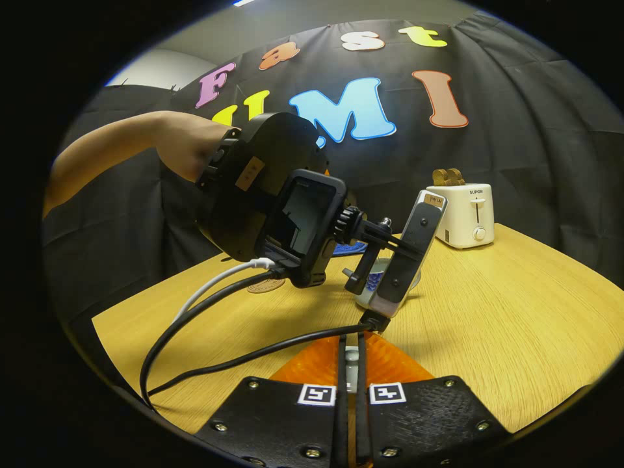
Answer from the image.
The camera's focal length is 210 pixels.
**Question:** Camera-to-wooden table at pixel (517, 305) range, in cm? Use a full sentence.
**Answer:** Seen from the camera, the wooden table at pixel (517, 305) lies at a depth of 15.2 centimetres.

**Question:** The point at (403, 120): less than 100 centimetres from camera? (yes/no)
**Answer:** Yes

**Question:** I'm trying to tell which is farther from the camera, the point at (448, 302) or the point at (508, 256). Use a full sentence.
**Answer:** Checking the point at (448, 302) against the point at (508, 256), the farther from the camera turns out to be the point at (508, 256).

**Question:** What margin of depth does the point at (196, 260) have over the point at (424, 275), in cm? Use a full sentence.
**Answer:** Depth-wise, the point at (196, 260) exceeds the point at (424, 275) by 60.0 centimetres.

**Question:** Does the point at (442, 170) sit beyond the 25 centimetres mark from the camera? (yes/no)
**Answer:** Yes

